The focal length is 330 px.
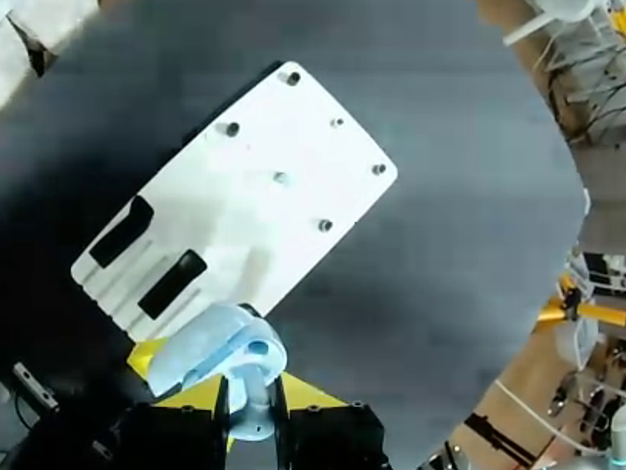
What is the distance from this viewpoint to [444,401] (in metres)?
0.362

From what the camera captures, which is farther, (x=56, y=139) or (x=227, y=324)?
(x=56, y=139)

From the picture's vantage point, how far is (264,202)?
0.287 metres

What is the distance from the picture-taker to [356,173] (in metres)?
0.315

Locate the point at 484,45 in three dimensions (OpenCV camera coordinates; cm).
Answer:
(28.2, -30.0, 40.0)

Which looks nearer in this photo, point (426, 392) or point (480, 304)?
point (426, 392)

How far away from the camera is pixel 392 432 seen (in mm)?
338

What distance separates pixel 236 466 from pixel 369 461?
30.4 cm

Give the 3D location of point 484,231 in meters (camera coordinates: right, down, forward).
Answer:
(0.220, -0.008, 0.376)

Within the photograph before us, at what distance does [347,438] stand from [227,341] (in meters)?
0.057

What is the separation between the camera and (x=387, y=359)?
0.332m

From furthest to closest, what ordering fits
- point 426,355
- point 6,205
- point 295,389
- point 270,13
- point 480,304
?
point 480,304
point 426,355
point 270,13
point 6,205
point 295,389

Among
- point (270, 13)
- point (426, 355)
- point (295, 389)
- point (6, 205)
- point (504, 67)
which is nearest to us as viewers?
point (295, 389)

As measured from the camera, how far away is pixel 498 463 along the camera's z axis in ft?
4.617

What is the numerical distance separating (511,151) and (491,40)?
0.197 m

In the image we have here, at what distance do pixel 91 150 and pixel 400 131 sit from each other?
1.031ft

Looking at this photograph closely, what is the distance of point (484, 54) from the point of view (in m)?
0.397

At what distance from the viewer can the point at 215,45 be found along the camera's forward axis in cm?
28.2

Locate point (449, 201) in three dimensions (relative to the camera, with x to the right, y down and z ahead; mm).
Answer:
(160, -41, 357)

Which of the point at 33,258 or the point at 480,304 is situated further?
the point at 480,304

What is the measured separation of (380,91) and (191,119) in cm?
20.1

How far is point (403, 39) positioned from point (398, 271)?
0.286 meters

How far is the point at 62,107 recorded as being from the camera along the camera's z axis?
0.235 metres
